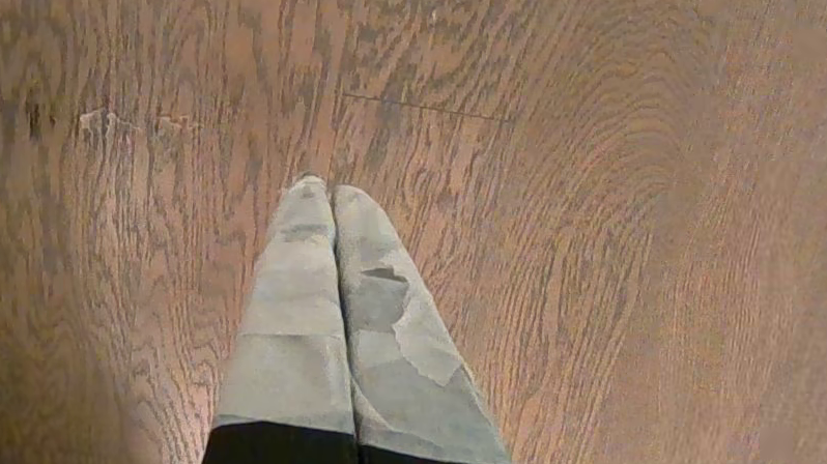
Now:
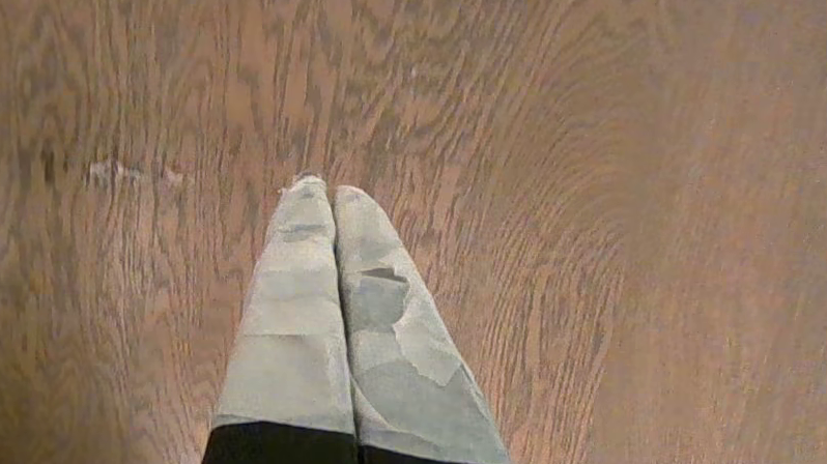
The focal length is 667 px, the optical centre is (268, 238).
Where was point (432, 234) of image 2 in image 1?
[449, 193]
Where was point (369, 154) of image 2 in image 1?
[382, 107]
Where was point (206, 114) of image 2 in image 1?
[205, 61]
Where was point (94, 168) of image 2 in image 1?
[84, 120]
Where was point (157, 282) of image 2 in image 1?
[153, 243]
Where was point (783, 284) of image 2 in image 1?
[823, 248]
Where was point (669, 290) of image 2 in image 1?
[700, 254]
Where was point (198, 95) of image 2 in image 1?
[195, 41]
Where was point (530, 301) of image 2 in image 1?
[550, 265]
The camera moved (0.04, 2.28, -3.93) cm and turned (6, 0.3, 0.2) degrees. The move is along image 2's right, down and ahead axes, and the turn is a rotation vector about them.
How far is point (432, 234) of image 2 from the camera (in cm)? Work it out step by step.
Match in image 1: (449, 193)
Lens distortion: small
Without the rotation = (449, 193) rotated by (-6, -0.3, -0.2) degrees = (445, 262)
Disparity in y = 262 - 234 = 28 px
Pixels from centre = 262 - 238 = 24 px
Depth = (focal length · move down - pixels from centre · move ahead) / disparity = (667 · 2.28 - 24 · (-3.93)) / 28 = (1520.76 - (-94.32)) / 28 = 1615.08 / 28 = 57.7 cm
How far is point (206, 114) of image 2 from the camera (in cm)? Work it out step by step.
Match in image 1: (205, 61)
Lens distortion: small
Without the rotation = (205, 61) rotated by (-6, -0.3, -0.2) degrees = (202, 134)
Disparity in y = 134 - 114 = 20 px
Pixels from centre = 134 - 238 = -104 px
Depth = (focal length · move down - pixels from centre · move ahead) / disparity = (667 · 2.28 - (-104) · (-3.93)) / 20 = (1520.76 - 408.72) / 20 = 1112.04 / 20 = 55.6 cm
